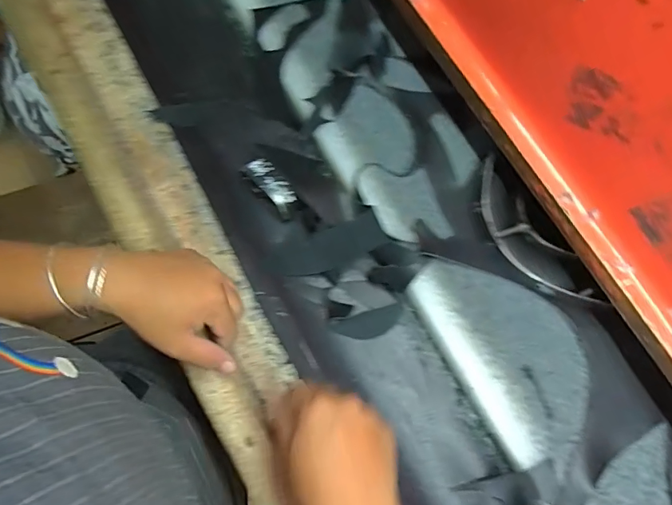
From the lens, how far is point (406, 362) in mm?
479

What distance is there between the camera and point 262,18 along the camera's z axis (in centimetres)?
51.9

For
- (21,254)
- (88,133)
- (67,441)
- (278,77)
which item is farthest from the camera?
(278,77)

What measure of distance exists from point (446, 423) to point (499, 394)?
0.064m

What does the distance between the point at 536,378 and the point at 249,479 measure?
0.956 feet

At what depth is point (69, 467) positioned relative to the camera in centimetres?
22.0

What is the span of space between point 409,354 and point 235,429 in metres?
0.191

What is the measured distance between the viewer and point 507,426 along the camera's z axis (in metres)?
0.437

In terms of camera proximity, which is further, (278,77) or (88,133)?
(278,77)

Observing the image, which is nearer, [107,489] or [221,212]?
[107,489]

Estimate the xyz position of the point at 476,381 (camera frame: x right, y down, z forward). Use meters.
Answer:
(0.140, 0.128, 0.448)

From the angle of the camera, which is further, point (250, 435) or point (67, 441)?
point (250, 435)

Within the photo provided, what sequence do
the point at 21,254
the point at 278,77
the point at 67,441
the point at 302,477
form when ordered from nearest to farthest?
1. the point at 67,441
2. the point at 302,477
3. the point at 21,254
4. the point at 278,77

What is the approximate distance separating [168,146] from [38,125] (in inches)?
39.93

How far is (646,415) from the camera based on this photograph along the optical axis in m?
0.445

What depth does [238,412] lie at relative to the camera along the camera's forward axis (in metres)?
0.411

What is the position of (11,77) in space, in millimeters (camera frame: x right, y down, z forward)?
(-847, -457, 1175)

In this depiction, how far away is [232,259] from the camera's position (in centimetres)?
47.9

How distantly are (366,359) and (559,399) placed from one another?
0.194m

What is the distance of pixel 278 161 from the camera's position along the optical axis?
49.3 cm

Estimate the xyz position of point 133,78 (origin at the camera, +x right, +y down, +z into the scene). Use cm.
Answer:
(-22.9, -19.6, 50.9)

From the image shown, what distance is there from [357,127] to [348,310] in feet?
0.662

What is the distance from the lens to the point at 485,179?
46.9 centimetres
